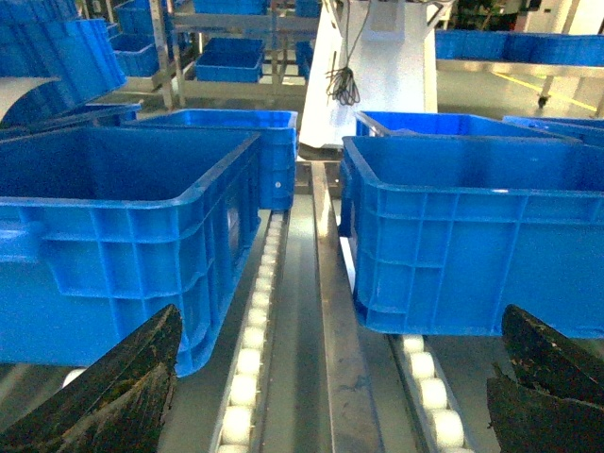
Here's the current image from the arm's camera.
From where the camera is, is the blue box located at (x=114, y=227) the more distant one compared to the spot at (x=409, y=211)? Reply YES or NO. NO
Can you see whether the spot at (x=169, y=316) or the spot at (x=232, y=410) is farther from the camera? The spot at (x=232, y=410)
Which one's nearer, the spot at (x=411, y=293) or the spot at (x=110, y=112)? The spot at (x=411, y=293)
